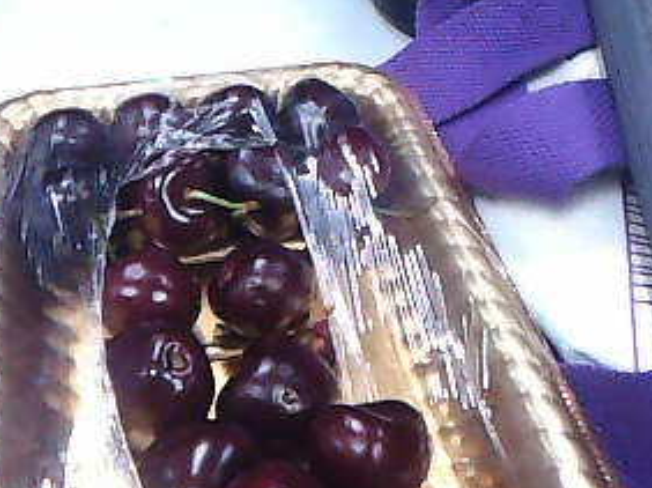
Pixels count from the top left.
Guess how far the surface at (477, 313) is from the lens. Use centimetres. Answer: about 27.1 centimetres
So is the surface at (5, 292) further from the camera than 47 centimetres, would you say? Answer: no
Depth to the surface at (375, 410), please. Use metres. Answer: about 0.239 metres
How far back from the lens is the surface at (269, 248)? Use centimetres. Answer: about 27.4 centimetres
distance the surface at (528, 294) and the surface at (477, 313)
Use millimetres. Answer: about 23 millimetres
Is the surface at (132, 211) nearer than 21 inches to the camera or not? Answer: yes
